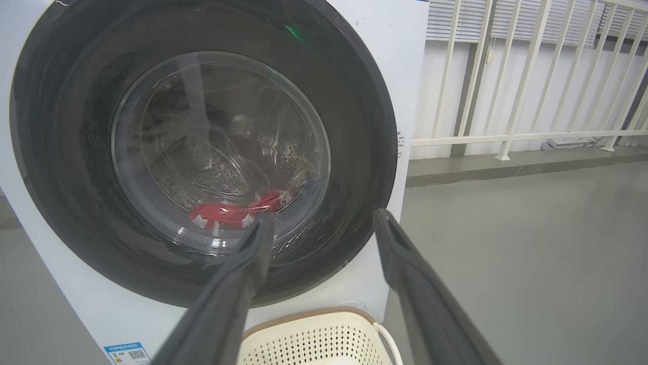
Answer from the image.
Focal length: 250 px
measured depth of the spot at pixel (56, 246):
33.5 centimetres
the spot at pixel (427, 151) ↔ the spot at pixel (56, 246) distance:
164.7 centimetres
camera depth of the spot at pixel (463, 288):
70.6 centimetres
the spot at pixel (427, 151)-the spot at pixel (349, 69) closer to camera:
The spot at pixel (349, 69)
range the spot at pixel (463, 288) to the spot at pixel (488, 99):
125.8 centimetres
the spot at pixel (81, 133) depth estimate:
27.6 centimetres
